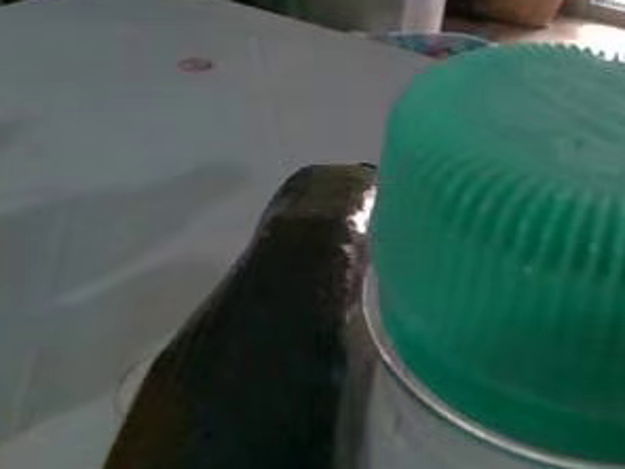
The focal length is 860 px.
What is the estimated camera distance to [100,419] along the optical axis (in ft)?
1.056

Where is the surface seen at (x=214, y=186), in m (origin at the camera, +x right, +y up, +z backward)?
(-0.049, 0.025, -0.454)

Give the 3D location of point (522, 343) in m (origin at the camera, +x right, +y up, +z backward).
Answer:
(0.015, -0.007, -0.059)

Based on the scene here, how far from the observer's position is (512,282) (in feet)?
0.190

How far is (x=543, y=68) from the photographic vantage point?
0.235ft

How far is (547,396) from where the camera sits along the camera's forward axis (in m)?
0.059

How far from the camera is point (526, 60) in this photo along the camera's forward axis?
73mm

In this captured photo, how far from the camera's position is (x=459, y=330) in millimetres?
61

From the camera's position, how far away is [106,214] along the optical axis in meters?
0.426

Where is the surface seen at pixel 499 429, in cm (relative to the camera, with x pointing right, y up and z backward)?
(1.4, -1.4, -6.2)

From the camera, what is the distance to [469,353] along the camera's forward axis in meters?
0.061

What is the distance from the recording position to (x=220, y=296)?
0.070 m
